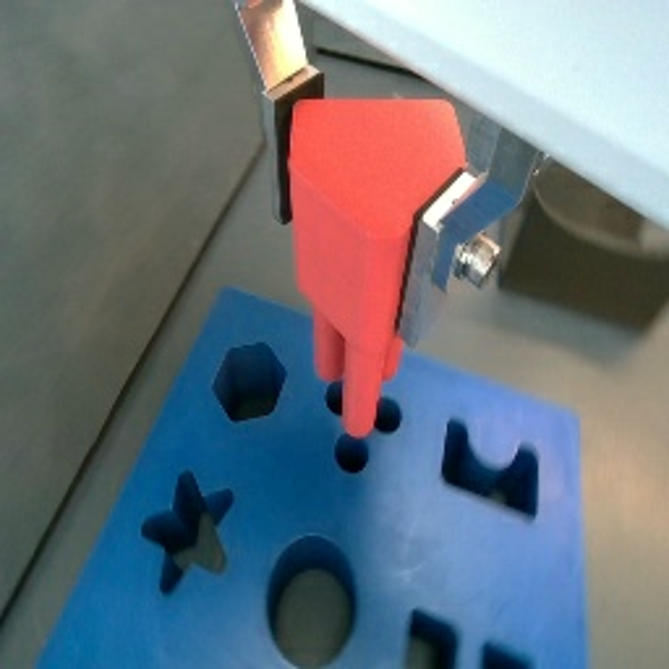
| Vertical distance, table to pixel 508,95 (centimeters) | 21.8 |
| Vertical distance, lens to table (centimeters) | 25.4 |
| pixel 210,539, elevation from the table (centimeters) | 0.0 |
